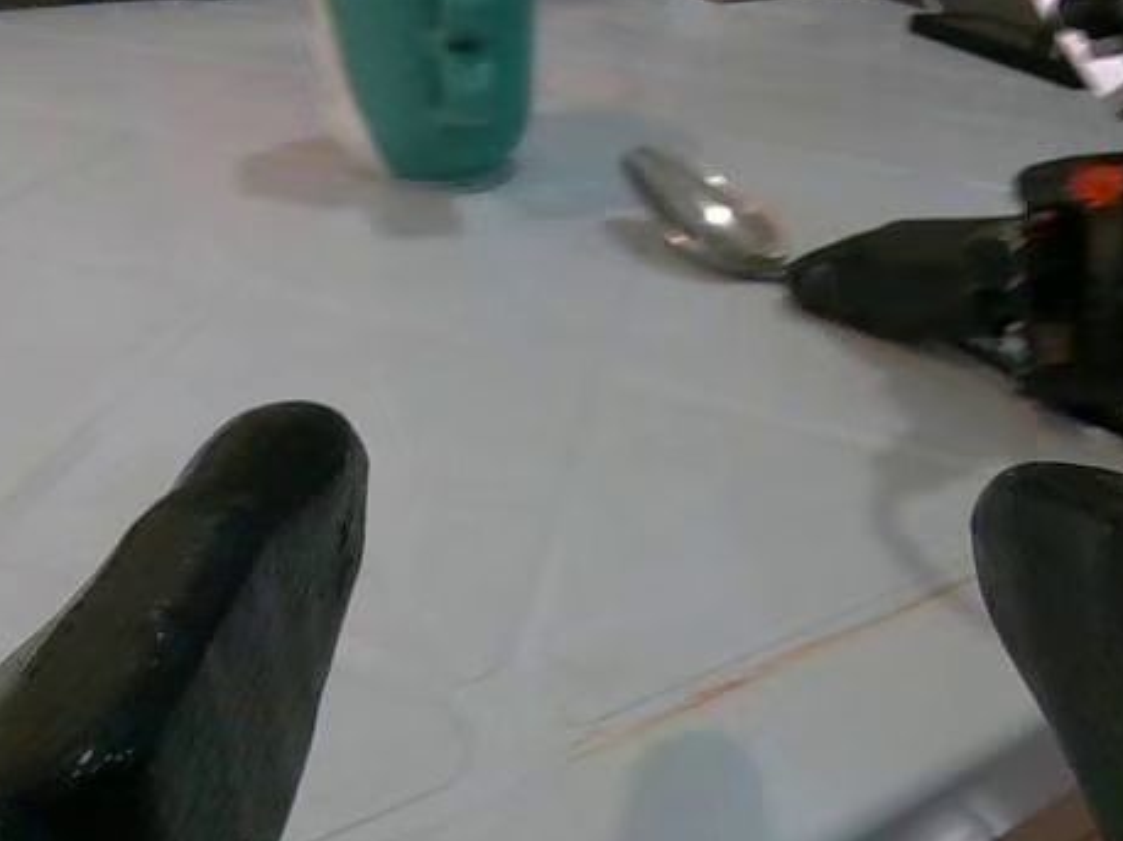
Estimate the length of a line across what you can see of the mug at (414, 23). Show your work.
Actual size ≈ 7.6 cm
Edges: (313, 19), (533, 29)
Size in the image = √((533 − 313)² + (29 − 19)²) = 220 px
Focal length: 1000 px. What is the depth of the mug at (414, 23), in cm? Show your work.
Depth = focal length × actual size / size in the image = 1000 × 7.6 / 220 = 34.5 cm
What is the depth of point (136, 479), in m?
0.219
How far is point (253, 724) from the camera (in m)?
0.071
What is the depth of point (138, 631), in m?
0.062
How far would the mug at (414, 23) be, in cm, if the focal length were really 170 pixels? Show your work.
Depth = focal length × actual size / size in the image = 170 × 7.6 / 220 = 5.9 cm
